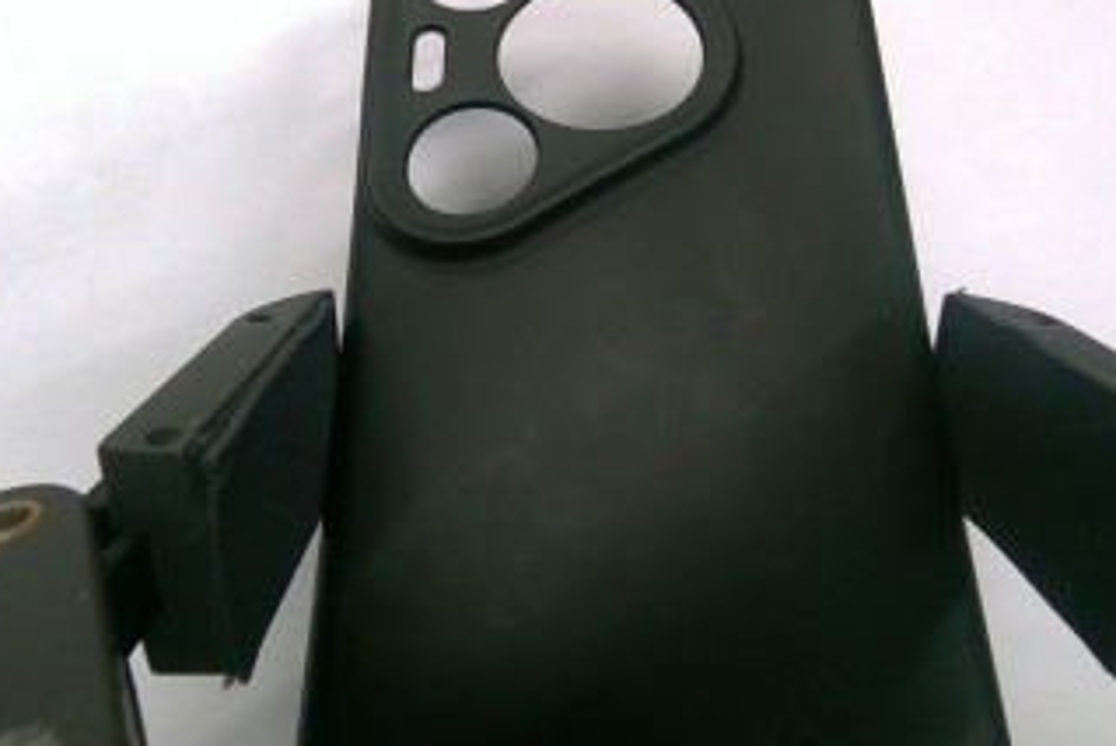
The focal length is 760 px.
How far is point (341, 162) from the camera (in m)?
0.148
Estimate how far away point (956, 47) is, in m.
0.171
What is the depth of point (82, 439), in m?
0.125
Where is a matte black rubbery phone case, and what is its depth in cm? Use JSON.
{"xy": [645, 555], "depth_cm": 8.6}
